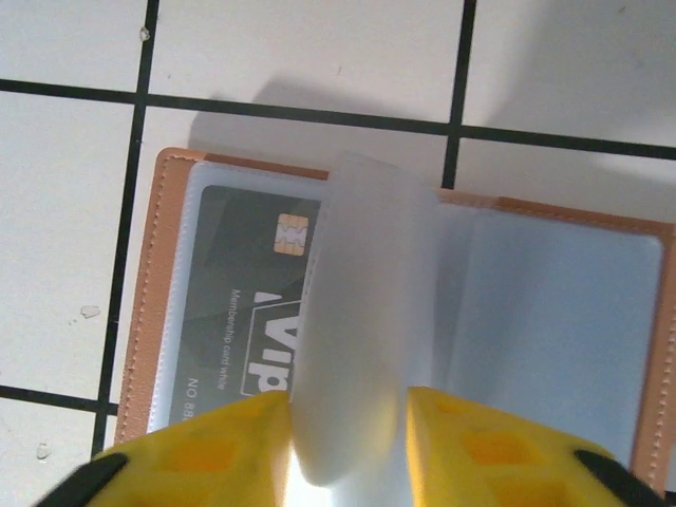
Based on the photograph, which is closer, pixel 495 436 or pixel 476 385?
pixel 495 436

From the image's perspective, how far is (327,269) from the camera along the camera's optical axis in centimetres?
10.2

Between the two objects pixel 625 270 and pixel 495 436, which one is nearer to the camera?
pixel 495 436

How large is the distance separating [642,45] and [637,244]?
59 mm

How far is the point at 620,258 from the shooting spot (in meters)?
0.116

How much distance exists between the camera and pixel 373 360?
97 millimetres

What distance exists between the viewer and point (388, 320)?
0.323 feet

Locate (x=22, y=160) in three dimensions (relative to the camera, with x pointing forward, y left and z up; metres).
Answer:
(0.136, 0.104, 0.032)

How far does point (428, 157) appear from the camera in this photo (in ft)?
0.414

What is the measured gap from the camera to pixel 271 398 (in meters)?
0.085

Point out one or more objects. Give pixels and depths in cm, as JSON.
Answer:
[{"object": "grey card", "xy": [238, 306], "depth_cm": 11.9}, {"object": "gold chip", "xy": [293, 233], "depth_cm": 11.8}, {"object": "card holder", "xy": [143, 297], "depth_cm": 12.6}]

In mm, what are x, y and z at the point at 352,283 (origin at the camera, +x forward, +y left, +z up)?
(99, -3, -6)

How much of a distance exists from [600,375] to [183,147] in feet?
0.463

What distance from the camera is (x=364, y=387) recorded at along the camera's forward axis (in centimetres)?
9.7

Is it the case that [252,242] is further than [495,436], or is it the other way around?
[252,242]

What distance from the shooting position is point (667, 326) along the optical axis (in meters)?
0.117

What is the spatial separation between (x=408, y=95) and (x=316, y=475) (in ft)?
0.353

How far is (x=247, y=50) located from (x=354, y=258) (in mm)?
79
